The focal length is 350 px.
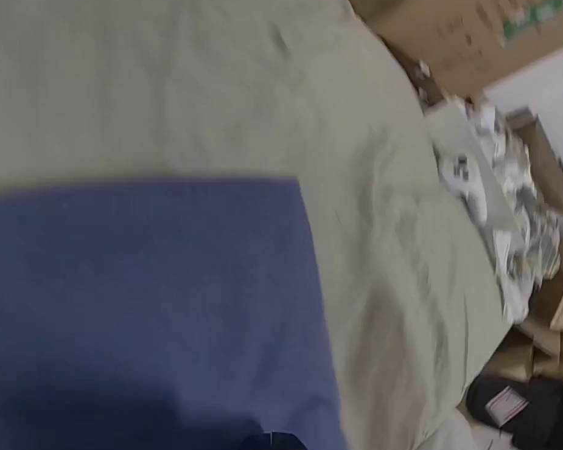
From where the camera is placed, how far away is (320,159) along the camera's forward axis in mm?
260

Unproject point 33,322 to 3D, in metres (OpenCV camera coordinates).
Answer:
(-0.088, 0.030, 0.098)

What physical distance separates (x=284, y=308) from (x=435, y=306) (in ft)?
0.589

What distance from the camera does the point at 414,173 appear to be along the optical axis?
0.389 m

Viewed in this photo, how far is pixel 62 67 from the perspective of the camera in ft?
0.495

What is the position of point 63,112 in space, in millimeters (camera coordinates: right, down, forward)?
(-102, -59, 142)

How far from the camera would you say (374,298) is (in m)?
0.232

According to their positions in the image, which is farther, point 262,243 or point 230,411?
point 262,243

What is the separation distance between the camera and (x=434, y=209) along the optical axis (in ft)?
1.263

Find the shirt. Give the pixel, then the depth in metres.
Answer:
[34,331], 0.097 metres

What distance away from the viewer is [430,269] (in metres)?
0.308

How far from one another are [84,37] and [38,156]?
0.093 meters

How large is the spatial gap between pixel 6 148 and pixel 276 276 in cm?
14.5

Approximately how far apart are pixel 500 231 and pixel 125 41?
0.565 meters

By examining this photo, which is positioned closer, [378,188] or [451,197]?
[378,188]

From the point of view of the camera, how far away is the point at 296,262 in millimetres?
194

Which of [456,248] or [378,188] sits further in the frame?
[456,248]

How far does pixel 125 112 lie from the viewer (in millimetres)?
165
